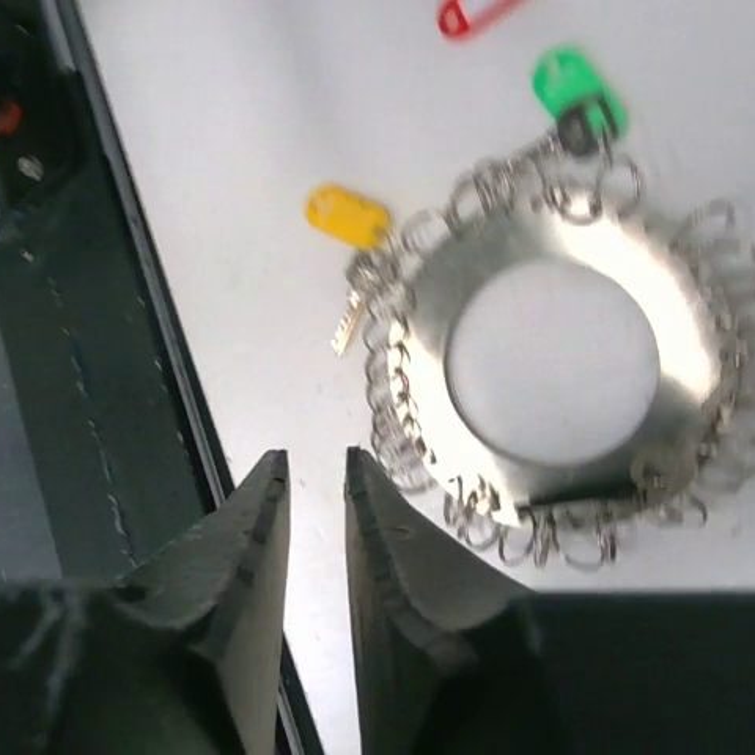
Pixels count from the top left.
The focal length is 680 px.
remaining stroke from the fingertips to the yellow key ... 7.3 inches
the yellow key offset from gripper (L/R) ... 0.5 inches right
